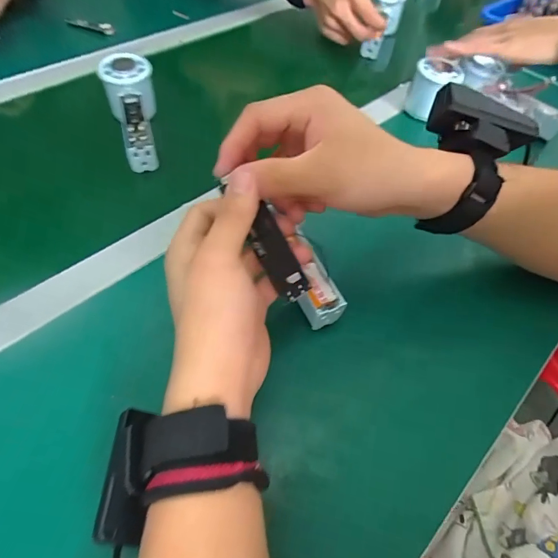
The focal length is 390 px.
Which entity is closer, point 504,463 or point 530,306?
point 530,306

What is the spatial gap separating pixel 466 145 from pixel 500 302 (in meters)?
0.166

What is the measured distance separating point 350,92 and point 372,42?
5.91 inches

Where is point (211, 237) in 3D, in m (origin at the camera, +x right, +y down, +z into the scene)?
(-0.037, -0.023, 0.212)

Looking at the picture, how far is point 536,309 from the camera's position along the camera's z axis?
13.67 inches

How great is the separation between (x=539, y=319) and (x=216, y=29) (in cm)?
65.2

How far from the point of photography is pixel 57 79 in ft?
1.842

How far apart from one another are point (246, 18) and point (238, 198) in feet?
2.036

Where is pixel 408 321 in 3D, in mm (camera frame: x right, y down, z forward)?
(118, 39, 352)

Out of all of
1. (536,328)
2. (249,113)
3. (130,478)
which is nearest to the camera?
(130,478)

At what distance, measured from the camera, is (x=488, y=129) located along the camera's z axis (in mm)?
262

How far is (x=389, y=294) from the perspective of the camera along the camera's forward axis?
1.230ft

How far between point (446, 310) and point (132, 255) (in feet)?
0.982

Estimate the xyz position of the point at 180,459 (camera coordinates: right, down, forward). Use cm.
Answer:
(-4.6, 8.4, 18.1)

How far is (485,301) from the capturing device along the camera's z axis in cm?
36.4

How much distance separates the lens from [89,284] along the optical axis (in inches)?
13.55

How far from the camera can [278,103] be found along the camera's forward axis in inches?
9.37

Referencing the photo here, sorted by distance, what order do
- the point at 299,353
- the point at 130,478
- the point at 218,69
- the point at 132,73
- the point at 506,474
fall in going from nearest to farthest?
the point at 130,478 < the point at 299,353 < the point at 506,474 < the point at 132,73 < the point at 218,69

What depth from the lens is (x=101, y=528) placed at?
0.650 ft

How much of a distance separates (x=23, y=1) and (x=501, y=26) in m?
0.688

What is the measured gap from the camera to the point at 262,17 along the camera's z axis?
2.225ft

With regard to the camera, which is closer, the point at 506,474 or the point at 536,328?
the point at 536,328

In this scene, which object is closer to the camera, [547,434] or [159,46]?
[547,434]
